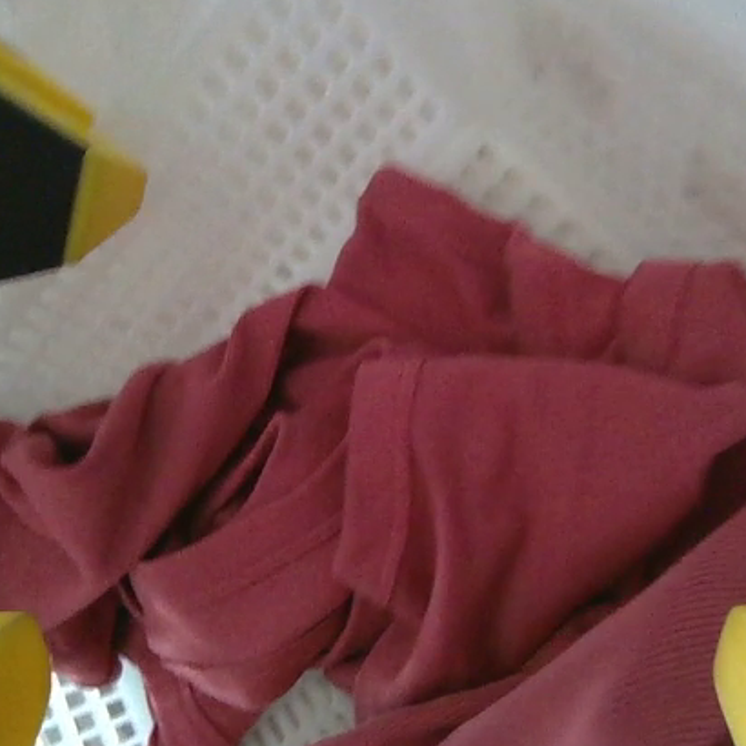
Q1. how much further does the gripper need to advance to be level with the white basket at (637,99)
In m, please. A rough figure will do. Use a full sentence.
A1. For the fingertips to be even with the white basket at (637,99), the arm must advance 0.20m.

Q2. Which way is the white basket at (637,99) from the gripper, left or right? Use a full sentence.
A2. Relative to my fingers, the white basket at (637,99) is on my right.

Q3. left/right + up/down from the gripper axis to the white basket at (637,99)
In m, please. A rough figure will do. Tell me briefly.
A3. Move the gripper 0.09m to the right and 0.05m up.

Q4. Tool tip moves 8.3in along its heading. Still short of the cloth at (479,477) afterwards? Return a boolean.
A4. False

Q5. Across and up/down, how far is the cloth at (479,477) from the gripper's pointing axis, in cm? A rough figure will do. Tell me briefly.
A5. The gripper should go 3cm to the right and 4cm down.

